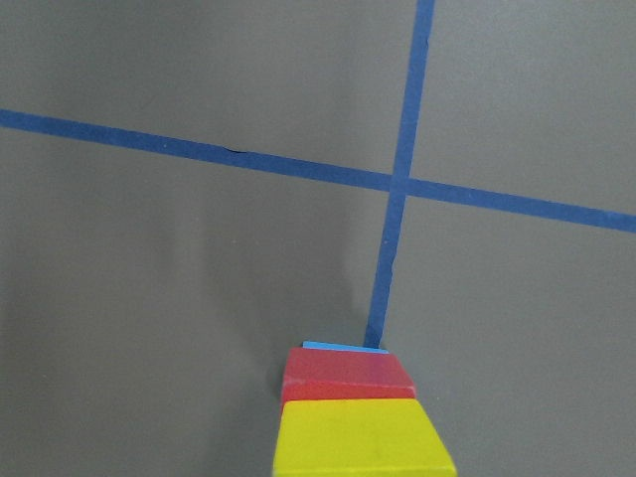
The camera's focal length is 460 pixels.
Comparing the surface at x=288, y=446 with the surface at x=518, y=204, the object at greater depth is the surface at x=518, y=204.
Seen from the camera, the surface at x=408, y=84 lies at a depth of 0.263 m.
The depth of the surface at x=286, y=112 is 0.263 m.
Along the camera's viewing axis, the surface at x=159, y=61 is 0.262 m out.
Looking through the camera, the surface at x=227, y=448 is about 0.271 m away.
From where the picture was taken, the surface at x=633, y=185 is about 0.267 m away.
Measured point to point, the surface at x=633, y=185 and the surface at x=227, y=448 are 0.283 m apart.
